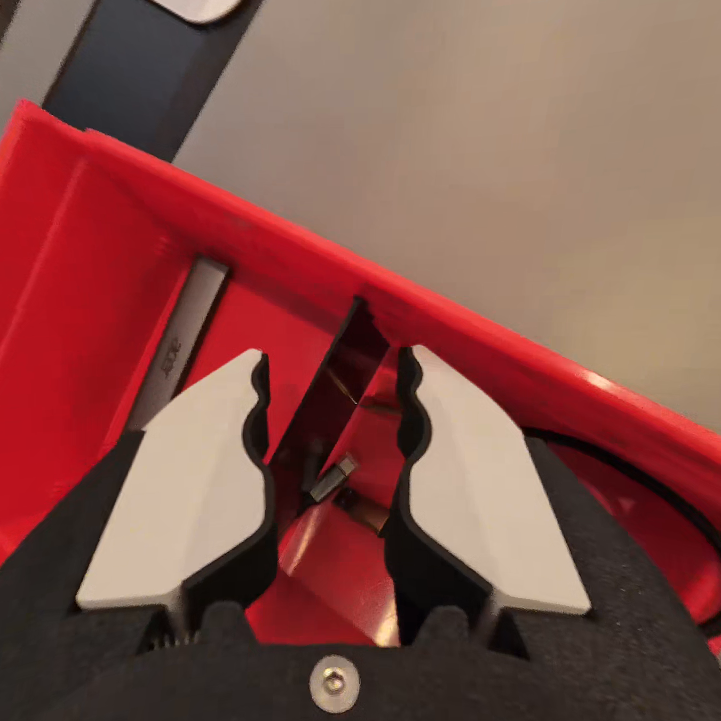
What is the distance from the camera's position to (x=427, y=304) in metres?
0.12

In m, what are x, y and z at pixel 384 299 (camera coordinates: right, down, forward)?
(0.007, -0.018, 0.129)

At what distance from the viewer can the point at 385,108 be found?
22.8 cm

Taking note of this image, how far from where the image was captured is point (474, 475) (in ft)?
0.27

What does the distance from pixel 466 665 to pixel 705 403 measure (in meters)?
0.19

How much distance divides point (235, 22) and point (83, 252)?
0.17 meters

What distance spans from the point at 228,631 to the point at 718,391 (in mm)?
210

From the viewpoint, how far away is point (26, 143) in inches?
6.25

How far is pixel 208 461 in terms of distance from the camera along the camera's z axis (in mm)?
82

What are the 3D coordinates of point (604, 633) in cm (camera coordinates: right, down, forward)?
(3.3, 3.7, 5.8)

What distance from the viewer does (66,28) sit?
0.29 metres

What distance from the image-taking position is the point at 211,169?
0.25 metres

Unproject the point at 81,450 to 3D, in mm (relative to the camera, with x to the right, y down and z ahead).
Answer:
(-165, 53, 242)

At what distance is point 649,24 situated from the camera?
19.9cm

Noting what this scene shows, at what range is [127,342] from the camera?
23.1cm
